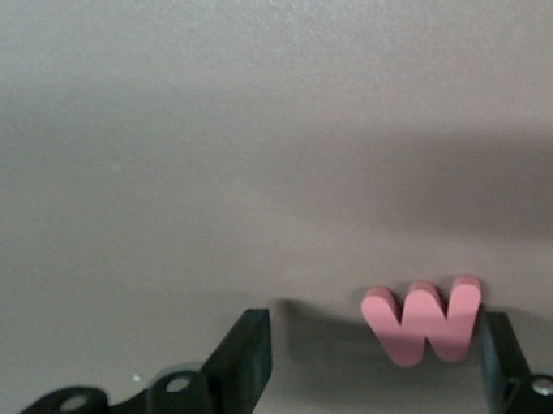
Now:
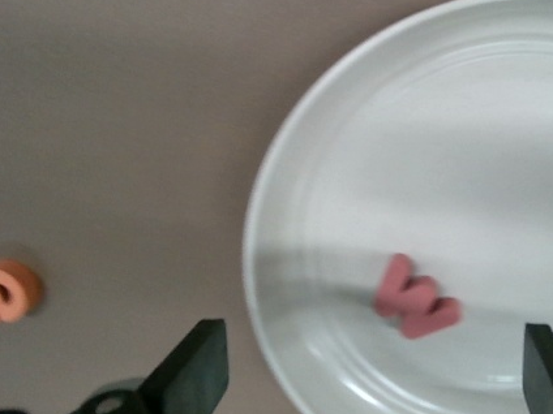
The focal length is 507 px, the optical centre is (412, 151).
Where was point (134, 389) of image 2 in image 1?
on the gripper
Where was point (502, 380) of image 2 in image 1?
out of view
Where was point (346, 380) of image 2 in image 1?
out of view
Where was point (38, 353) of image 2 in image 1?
out of view
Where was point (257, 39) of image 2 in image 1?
out of view
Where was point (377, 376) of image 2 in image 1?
out of view
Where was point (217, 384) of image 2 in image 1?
on the gripper
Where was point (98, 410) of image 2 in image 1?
on the gripper
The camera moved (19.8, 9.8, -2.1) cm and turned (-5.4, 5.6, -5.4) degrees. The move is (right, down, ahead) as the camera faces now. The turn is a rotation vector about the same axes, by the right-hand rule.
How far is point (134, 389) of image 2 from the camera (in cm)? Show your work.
In image 1: it moves with the camera, so can't triangulate
Depth ~ 11.3 cm
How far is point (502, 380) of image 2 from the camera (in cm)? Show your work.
In image 1: out of view, so can't triangulate
Depth ~ 21.3 cm
